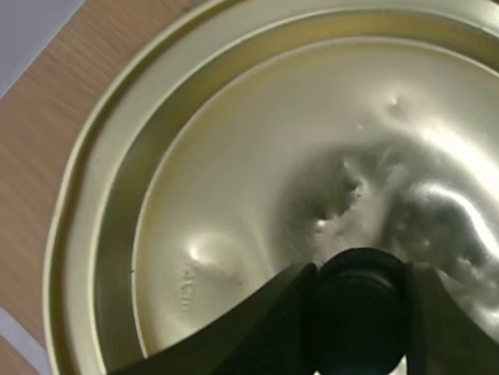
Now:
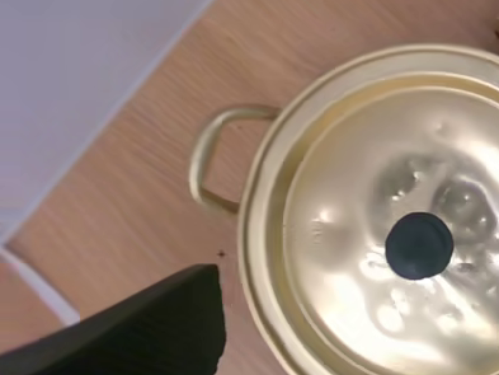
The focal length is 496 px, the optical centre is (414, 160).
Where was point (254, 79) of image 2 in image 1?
hidden
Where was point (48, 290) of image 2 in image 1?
out of view
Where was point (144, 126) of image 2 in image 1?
[65, 78]
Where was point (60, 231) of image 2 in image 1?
out of view
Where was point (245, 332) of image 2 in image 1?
hidden
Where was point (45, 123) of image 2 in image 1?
out of view
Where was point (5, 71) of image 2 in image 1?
out of view
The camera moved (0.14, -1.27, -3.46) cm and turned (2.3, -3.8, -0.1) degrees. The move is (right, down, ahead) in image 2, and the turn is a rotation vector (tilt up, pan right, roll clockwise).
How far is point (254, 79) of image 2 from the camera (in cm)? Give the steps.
Match in image 1: hidden, so can't triangulate
Depth ≈ 30.6 cm
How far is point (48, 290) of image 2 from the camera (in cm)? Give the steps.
Match in image 1: out of view, so can't triangulate
Depth ≈ 32.2 cm
